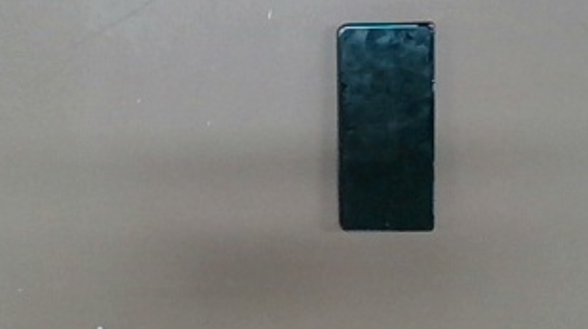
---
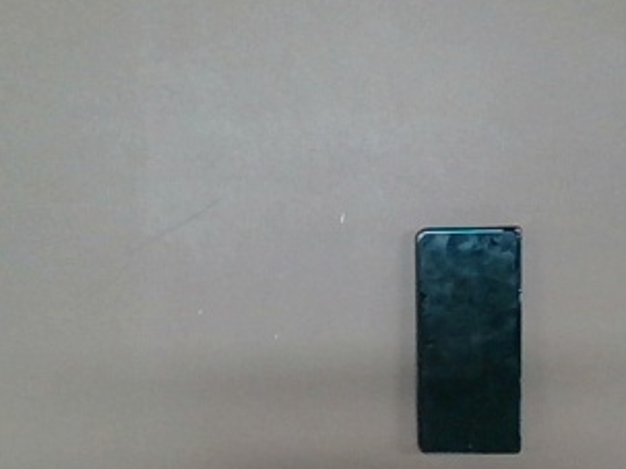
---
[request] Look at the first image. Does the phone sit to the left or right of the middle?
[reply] Right.
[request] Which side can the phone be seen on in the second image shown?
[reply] Right.
